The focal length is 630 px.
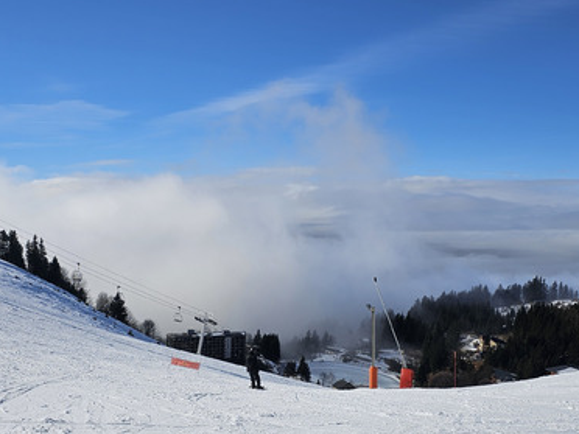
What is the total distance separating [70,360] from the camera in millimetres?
18545

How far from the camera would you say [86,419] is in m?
9.68

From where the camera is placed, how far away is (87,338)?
26147 mm

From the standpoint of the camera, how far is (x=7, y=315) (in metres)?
28.2

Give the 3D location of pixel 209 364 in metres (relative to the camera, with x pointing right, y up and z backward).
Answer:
(-3.57, -6.59, -27.09)

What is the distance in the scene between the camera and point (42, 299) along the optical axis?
1704 inches

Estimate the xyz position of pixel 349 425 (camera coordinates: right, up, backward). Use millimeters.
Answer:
(1020, -3625, -10607)

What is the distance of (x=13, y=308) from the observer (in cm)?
3145

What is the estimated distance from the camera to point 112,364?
18871 mm

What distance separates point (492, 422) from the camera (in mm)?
11045

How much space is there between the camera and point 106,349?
23434 mm
